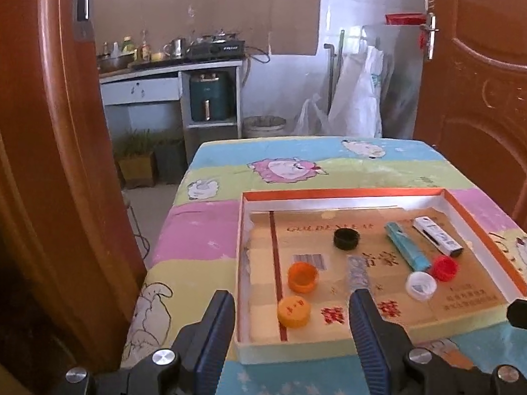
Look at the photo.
Compared with 10 mm, is the yellow cap at (292, 309) wider? Write 1 for yes and 0 for no. 1
As the image shows it, is the white cap at (420, 284) left or right of the yellow cap at (292, 309)? Right
Given that the red cap at (445, 269) won't move, must the yellow cap at (292, 309) go left or right to reach it? Right
